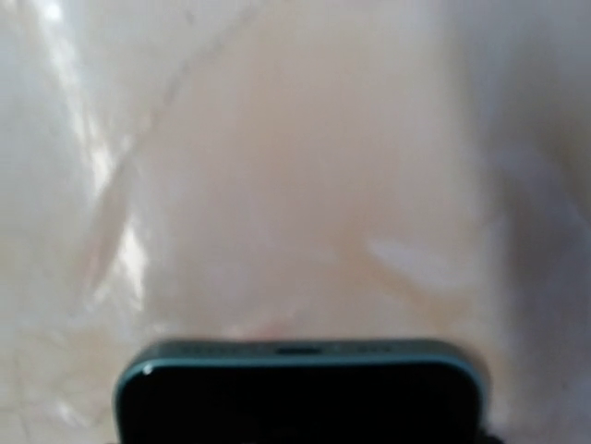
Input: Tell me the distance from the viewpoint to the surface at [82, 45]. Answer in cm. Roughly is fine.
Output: About 7 cm from the camera.
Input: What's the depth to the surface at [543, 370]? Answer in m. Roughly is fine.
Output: Its depth is about 0.09 m.
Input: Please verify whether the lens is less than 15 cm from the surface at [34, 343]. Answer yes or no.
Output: yes
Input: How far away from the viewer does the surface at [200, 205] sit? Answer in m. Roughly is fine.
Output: 0.08 m or so.
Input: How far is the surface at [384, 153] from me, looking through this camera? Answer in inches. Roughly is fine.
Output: 3 in, roughly.
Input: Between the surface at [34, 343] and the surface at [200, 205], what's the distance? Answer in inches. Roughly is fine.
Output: It's about 2 in.
